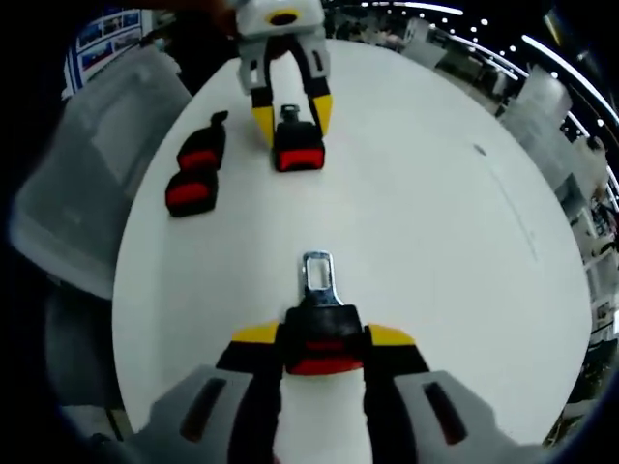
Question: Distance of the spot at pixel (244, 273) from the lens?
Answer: Around 5.9 inches

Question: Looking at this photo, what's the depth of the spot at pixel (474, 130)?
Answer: Around 14.4 inches

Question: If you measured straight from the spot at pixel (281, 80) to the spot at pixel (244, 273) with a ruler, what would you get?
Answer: Around 17.0 inches

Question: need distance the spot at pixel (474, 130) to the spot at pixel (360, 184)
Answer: Around 18.2 inches

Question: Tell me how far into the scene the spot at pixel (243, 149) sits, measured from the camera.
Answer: Around 8.7 inches

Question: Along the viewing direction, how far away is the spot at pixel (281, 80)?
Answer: Around 14.1 inches

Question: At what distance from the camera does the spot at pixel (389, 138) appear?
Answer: Around 10.2 inches

